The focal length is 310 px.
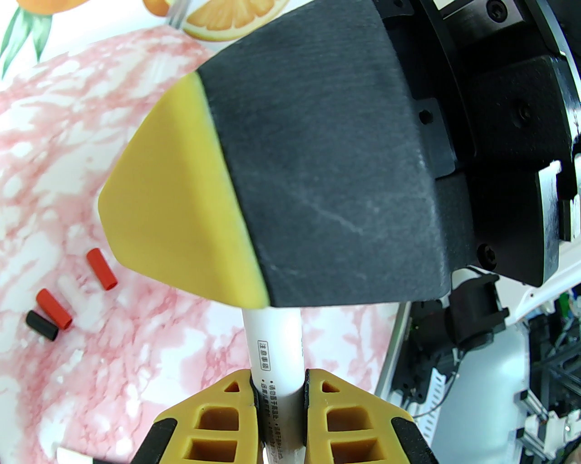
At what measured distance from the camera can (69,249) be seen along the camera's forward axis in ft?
0.77

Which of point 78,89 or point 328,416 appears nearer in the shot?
point 328,416

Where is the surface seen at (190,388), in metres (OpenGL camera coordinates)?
(-0.079, -0.135, -0.232)

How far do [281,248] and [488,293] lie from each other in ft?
1.17

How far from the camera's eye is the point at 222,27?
0.55 m

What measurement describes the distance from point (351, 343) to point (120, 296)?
0.26 metres

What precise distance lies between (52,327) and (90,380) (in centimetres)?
5.4

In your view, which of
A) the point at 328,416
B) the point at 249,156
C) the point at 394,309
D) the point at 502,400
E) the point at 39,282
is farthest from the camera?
the point at 502,400

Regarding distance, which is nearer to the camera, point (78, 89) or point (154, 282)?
point (154, 282)

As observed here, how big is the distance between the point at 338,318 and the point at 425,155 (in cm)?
33.3

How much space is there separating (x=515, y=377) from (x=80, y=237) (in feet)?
2.95

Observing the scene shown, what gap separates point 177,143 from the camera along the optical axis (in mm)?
40

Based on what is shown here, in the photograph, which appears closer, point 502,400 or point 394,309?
point 394,309

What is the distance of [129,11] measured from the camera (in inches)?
16.52

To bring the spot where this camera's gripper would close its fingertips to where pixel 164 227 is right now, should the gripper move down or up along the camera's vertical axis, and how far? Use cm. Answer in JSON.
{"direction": "up", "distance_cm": 4.7}

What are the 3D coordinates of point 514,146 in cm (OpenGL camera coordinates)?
(4.5, 1.7, -4.3)

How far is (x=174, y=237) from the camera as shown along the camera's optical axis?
1.83 inches

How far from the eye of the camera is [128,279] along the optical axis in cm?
25.5

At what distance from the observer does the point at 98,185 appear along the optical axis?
283mm

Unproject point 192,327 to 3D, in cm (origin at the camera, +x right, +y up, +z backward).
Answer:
(-8.2, -8.6, -26.3)

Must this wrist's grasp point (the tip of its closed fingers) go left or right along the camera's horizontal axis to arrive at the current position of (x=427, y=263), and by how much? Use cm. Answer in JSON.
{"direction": "right", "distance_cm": 2.9}

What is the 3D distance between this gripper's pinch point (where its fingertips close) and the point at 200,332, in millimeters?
193

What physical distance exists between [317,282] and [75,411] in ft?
0.83

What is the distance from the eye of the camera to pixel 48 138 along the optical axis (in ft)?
0.88

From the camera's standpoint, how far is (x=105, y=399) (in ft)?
0.62

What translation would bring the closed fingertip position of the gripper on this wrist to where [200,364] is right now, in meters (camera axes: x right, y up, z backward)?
(-0.067, -0.071, -0.157)

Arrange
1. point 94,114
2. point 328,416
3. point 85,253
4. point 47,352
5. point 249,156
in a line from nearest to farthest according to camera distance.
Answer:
point 249,156
point 328,416
point 47,352
point 85,253
point 94,114
